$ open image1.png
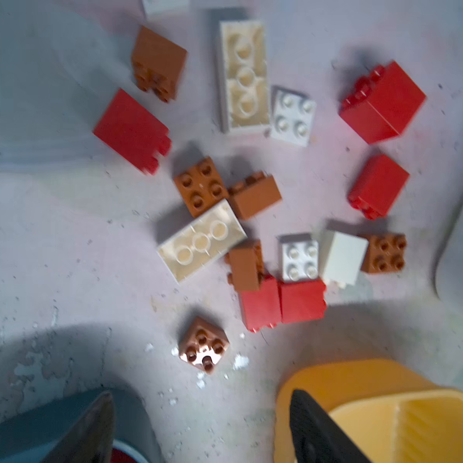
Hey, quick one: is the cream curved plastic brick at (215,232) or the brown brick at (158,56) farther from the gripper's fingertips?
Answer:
The brown brick.
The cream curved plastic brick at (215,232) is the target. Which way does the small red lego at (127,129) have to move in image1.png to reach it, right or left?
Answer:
Right.
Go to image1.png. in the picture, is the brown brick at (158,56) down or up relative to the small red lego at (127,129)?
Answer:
Up.
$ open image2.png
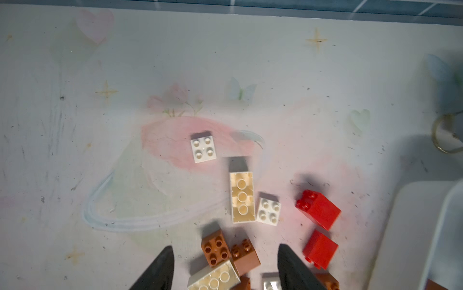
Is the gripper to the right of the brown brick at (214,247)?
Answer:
Yes.
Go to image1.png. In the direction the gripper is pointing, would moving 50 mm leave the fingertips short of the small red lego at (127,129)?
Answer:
Yes.
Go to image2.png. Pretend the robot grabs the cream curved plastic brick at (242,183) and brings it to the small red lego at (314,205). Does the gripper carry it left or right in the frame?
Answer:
Right.
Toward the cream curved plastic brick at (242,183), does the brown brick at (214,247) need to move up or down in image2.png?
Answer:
Up.
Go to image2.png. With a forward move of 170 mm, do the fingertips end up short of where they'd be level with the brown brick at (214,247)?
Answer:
No.
